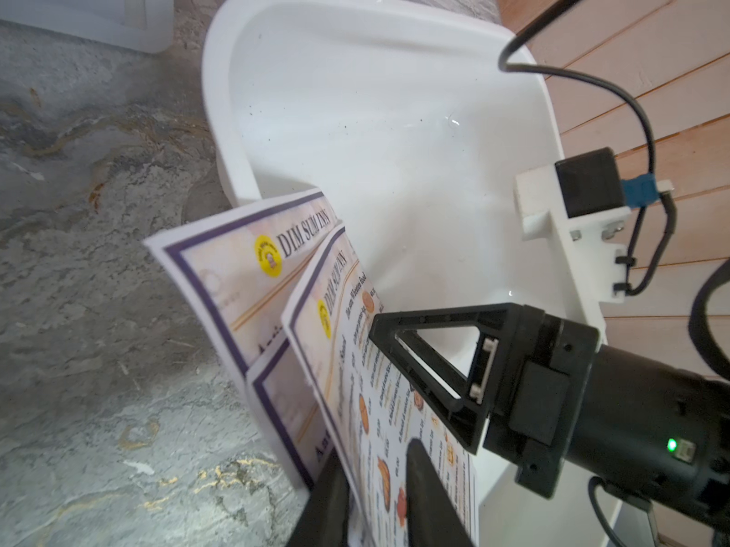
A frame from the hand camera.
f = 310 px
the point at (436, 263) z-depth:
10 in.
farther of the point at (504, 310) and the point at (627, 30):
The point at (627, 30).
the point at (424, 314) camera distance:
6 in.
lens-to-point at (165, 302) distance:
6 in.
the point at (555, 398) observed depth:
5 in.
